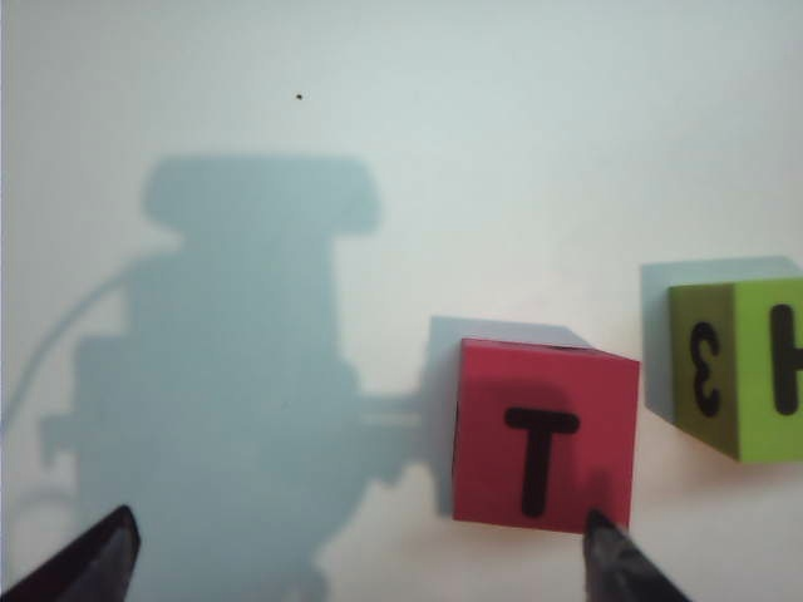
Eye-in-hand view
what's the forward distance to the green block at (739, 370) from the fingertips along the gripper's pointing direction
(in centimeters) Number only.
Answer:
6.6
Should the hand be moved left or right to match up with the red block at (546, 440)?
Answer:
right
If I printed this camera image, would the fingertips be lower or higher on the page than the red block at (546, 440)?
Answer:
Lower.
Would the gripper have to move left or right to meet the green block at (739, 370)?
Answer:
right
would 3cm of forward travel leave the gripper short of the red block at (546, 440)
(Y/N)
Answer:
Y.
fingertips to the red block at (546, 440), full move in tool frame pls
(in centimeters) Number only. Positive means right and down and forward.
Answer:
4.6, 3.2, 5.7
